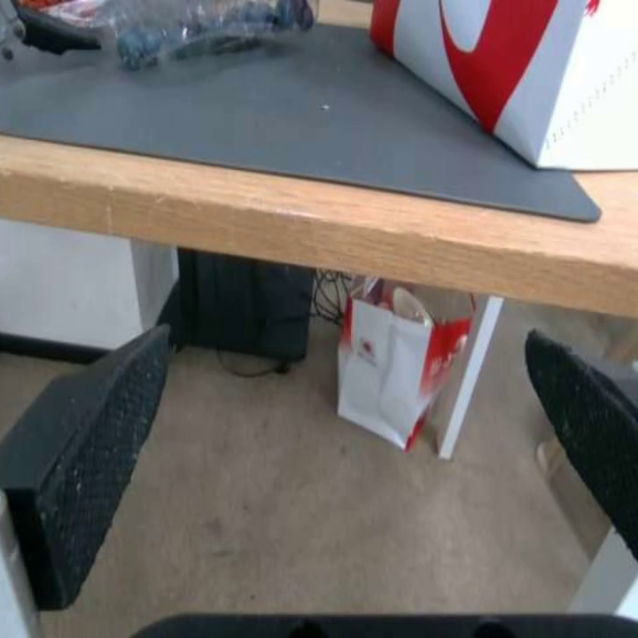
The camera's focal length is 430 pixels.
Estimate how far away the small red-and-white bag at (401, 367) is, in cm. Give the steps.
Actual size ~ 27.1 cm
Opposite edges: (340, 337), (440, 386)
Size in pixels = sqrt((440 - 340)**2 + (386 - 337)**2) = 111 px
Depth = focal length * actual size / size in pixels = 430 * 27.1 / 111 = 105.0 cm
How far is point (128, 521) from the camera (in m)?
1.010
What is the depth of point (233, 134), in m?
0.263
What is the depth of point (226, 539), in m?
1.002
